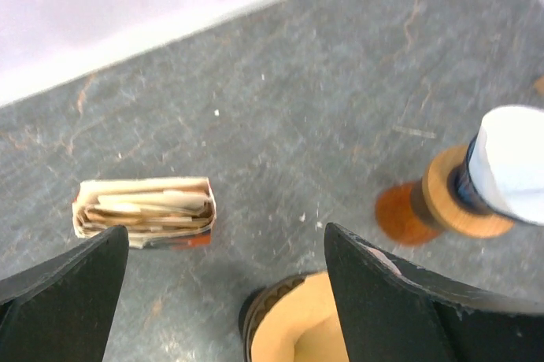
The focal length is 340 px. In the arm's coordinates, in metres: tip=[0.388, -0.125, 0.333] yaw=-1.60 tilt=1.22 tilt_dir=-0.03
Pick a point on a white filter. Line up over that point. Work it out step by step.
White filter: at (531, 171)
Spot straight below the gripper: (221, 282)
Gap right in the image ≈ 0.285 m
Gap up in the image ≈ 0.086 m
Image right, in the arm's axes = (cos(yaw), sin(yaw)) = (cos(-1.60), sin(-1.60)) = (-0.029, -1.000)
Image up, in the arm's axes = (-sin(yaw), cos(yaw)) = (1.000, -0.029)
Move = gap right × image right + gap up × image up = 0.285 × (-0.029, -1.000) + 0.086 × (1.000, -0.029) = (0.078, -0.287) m
Target = tip + move = (0.388, -0.125) + (0.078, -0.287) = (0.466, -0.412) m
Distance to move = √(0.078² + (-0.287)²) = 0.297 m
Lined up before the move (within 0.02 m)? 0.297 ≥ 0.02, so no
